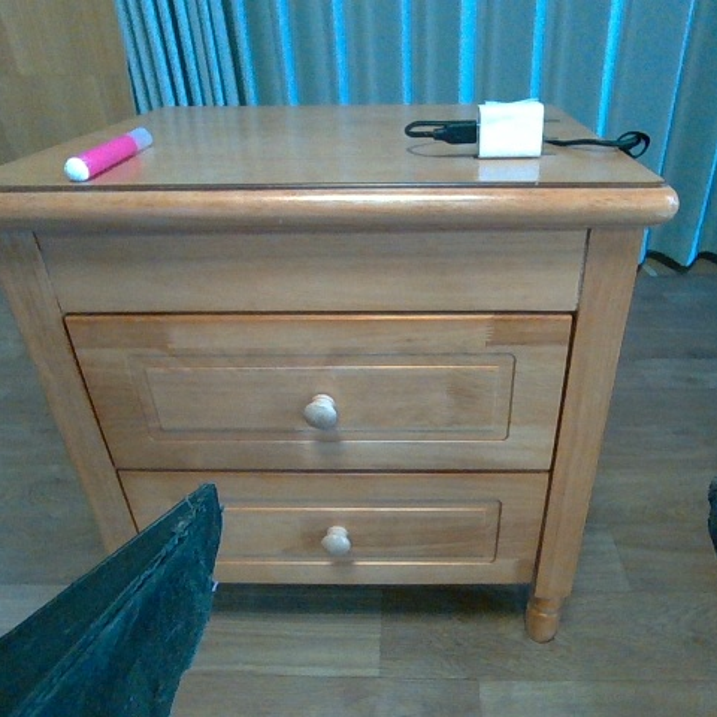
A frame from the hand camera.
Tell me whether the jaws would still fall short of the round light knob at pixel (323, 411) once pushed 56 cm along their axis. Nope.
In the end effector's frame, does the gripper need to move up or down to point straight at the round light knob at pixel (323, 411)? The gripper should go down.
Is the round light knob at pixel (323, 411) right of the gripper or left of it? Confirmed: left.
